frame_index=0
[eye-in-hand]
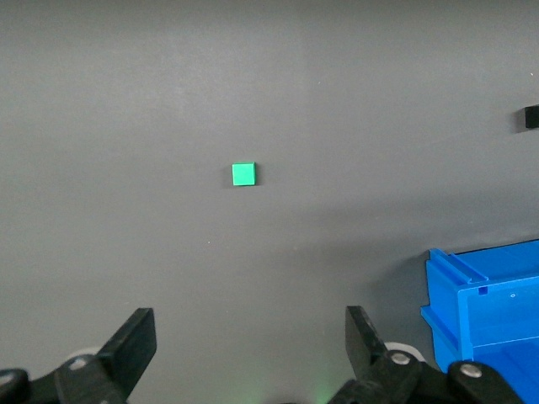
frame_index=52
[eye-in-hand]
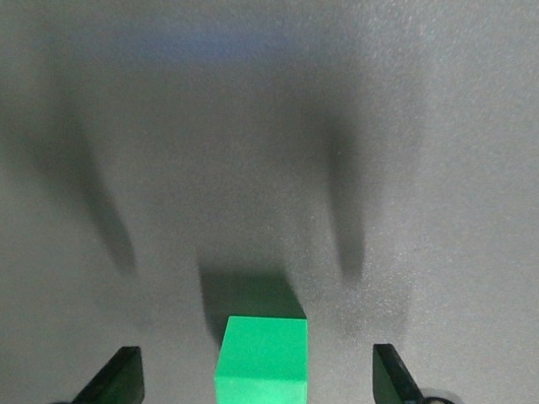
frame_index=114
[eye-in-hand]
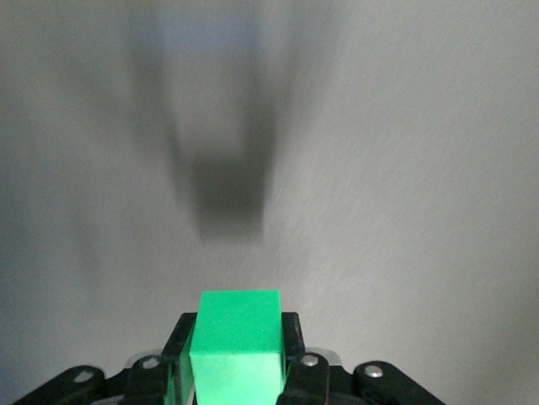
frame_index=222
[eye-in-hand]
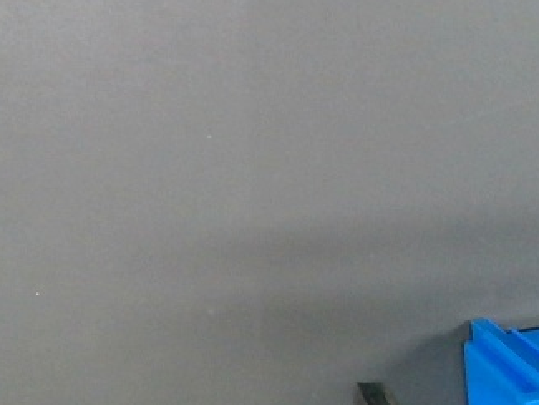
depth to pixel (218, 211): 58.1 cm
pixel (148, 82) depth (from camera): 55.1 cm
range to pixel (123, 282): 58.3 cm
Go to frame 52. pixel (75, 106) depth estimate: 13.9 cm
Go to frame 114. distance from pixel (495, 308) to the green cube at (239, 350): 18.5 cm
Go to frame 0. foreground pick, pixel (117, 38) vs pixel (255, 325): Pixel (117, 38)
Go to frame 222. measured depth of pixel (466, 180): 60.7 cm
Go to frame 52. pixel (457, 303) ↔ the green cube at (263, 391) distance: 8.7 cm
